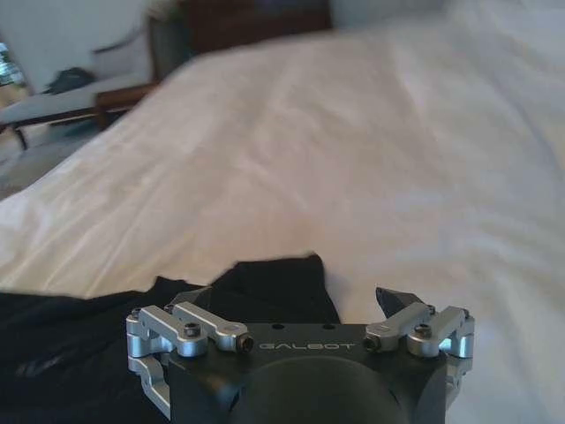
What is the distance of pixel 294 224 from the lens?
39.4cm

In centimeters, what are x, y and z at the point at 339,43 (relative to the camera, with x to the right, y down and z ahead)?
(19.0, -52.9, 107.4)

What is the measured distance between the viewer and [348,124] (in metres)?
0.565

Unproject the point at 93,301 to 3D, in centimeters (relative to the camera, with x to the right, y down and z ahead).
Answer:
(-16.9, 8.0, 31.4)

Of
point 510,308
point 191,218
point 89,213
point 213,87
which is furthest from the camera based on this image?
point 213,87

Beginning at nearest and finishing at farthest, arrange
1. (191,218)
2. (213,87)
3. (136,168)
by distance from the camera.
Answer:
(191,218) < (136,168) < (213,87)

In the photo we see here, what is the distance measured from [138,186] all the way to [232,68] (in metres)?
0.705

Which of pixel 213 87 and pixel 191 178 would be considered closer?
pixel 191 178

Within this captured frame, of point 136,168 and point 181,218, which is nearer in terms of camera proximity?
point 181,218

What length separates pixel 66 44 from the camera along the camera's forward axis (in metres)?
3.210

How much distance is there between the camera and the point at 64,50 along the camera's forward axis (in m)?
3.243

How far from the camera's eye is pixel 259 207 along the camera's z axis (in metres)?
0.431

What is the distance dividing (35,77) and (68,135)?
2.671 feet

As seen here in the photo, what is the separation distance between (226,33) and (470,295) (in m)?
2.781

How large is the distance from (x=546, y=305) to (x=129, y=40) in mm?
3633

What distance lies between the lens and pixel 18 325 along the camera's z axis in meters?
0.306

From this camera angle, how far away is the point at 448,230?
0.339m

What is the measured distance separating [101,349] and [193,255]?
14.1cm

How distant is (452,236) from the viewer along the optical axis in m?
0.332

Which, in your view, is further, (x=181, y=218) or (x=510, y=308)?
(x=181, y=218)

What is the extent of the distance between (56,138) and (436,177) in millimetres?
3659

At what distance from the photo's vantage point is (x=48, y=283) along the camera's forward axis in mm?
396

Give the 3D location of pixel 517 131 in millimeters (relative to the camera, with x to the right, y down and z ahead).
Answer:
(299, -103, 430)
